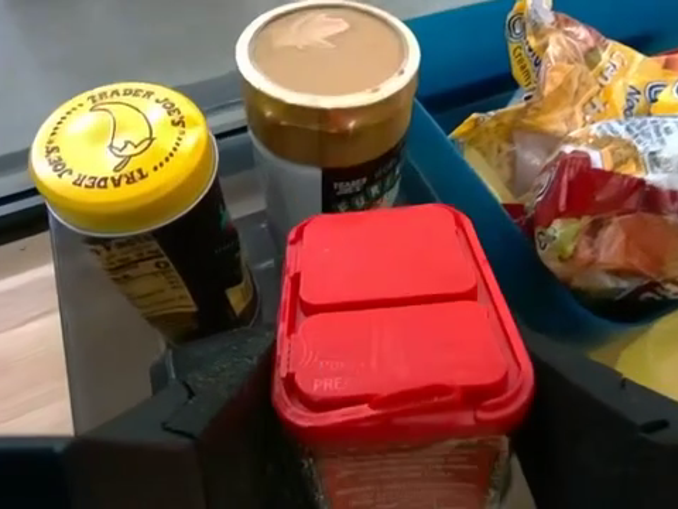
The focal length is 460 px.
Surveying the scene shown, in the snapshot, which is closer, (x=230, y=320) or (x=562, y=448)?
(x=562, y=448)

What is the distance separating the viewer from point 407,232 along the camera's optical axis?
4.00 inches

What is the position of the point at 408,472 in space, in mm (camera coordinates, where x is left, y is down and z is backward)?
(-13, 41, -85)

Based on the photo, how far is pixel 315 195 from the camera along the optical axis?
6.25 inches

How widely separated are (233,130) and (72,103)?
13.9 cm

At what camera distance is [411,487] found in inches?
3.52

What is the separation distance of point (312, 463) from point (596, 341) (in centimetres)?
11.6

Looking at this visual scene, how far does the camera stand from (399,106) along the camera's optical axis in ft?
0.46

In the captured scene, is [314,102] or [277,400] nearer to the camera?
[277,400]

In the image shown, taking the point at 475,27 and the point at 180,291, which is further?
the point at 475,27

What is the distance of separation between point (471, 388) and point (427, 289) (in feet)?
0.07

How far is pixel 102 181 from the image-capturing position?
118mm

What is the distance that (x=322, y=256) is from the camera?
10.0cm

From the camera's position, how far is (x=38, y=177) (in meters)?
0.12

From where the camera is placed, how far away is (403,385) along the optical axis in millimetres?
77

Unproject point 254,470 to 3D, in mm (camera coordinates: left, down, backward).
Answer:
(15, 38, -81)

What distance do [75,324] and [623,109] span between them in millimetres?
286

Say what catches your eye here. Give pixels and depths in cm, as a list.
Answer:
- yellow-lidded jar (123, 135): 12.6 cm
- grey bin (103, 340): 21.2 cm
- brown-lidded jar (329, 58): 14.2 cm
- red-lidded container (399, 318): 8.6 cm
